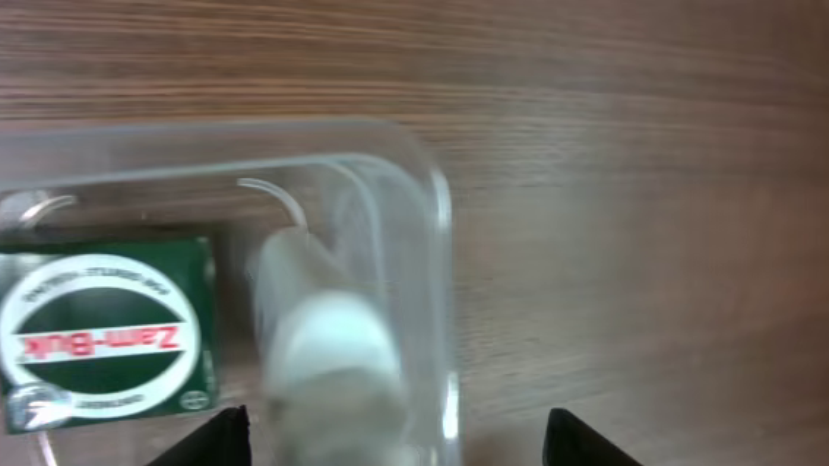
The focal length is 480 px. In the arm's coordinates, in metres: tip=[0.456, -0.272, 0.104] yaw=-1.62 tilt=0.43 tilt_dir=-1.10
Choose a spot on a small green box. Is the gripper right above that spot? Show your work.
Small green box: pixel (98, 304)
Going straight down, the gripper lands at: (296, 280)
Offset right in the image: about -0.066 m
Offset up in the image: about 0.008 m, ignoring height (the point only appears below the landing spot because of the viewpoint)
Image right, in the arm's axes = (cos(yaw), sin(yaw)) = (cos(-1.62), sin(-1.62)) = (-0.049, -0.999)
Image up, in the arm's axes = (-sin(yaw), cos(yaw)) = (0.999, -0.049)
Move = offset right * image right + offset up * image up = -0.066 * (-0.049, -0.999) + 0.008 * (0.999, -0.049) = (0.011, 0.066) m
New position = tip + move = (0.456, -0.272) + (0.011, 0.066) = (0.467, -0.206) m
Distance to move = sqrt(0.011^2 + 0.066^2) = 0.067 m
Lined up (within 0.02 m)? 0.067 >= 0.02, so no
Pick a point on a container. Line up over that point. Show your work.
Container: pixel (231, 180)
Going straight down, the gripper lands at: (296, 280)
Offset right in the image: about -0.023 m
Offset up in the image: about 0.043 m
Image right, in the arm's axes = (cos(yaw), sin(yaw)) = (cos(-1.62), sin(-1.62)) = (-0.049, -0.999)
Image up, in the arm's axes = (-sin(yaw), cos(yaw)) = (0.999, -0.049)
Move = offset right * image right + offset up * image up = -0.023 * (-0.049, -0.999) + 0.043 * (0.999, -0.049) = (0.044, 0.021) m
New position = tip + move = (0.456, -0.272) + (0.044, 0.021) = (0.500, -0.251) m
Distance to move = sqrt(0.044^2 + 0.021^2) = 0.049 m
Lined up before the move (within 0.02 m)? 0.049 >= 0.02, so no
